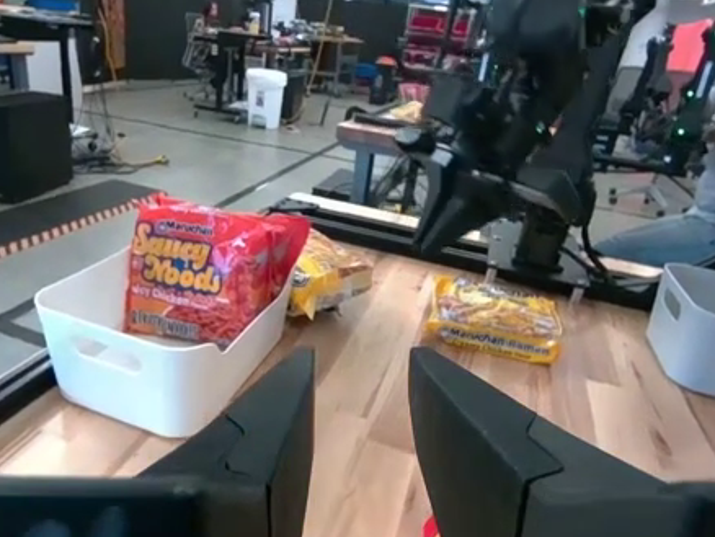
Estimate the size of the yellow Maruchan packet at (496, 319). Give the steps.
Actual size ≈ 12.6 cm
Opposite edges: (433, 305), (560, 335)
Size in pixels = √((560 - 433)² + (335 - 305)²) = 130 px
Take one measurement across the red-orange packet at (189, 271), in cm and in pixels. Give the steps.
Actual size ≈ 13.4 cm
Opposite edges: (130, 262), (283, 285)
Size in pixels = √((283 - 130)² + (285 - 262)²) = 155 px
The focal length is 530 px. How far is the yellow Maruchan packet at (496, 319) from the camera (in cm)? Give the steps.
Depth = focal length · actual size / size in pixels = 530 · 12.6 / 130 = 51.4 cm
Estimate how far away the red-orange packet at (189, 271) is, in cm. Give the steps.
Depth = focal length · actual size / size in pixels = 530 · 13.4 / 155 = 45.8 cm
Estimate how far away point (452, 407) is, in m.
0.080
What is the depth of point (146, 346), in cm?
33.7
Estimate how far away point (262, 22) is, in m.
5.502
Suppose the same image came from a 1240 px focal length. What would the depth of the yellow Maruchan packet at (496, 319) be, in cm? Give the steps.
Depth = focal length · actual size / size in pixels = 1240 · 12.6 / 130 = 120.2 cm
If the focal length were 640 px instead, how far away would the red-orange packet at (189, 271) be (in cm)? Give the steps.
Depth = focal length · actual size / size in pixels = 640 · 13.4 / 155 = 55.3 cm
